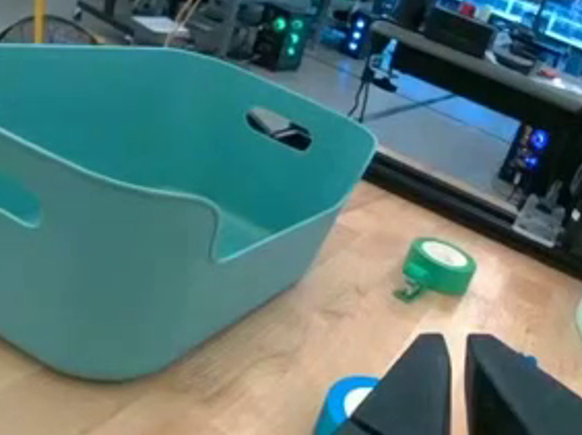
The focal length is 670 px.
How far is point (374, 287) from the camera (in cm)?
52.5
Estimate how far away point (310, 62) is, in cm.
453.0
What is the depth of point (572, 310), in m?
0.629
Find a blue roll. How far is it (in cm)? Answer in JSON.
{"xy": [341, 390], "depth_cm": 35.5}
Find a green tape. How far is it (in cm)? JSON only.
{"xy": [438, 264], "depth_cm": 57.4}
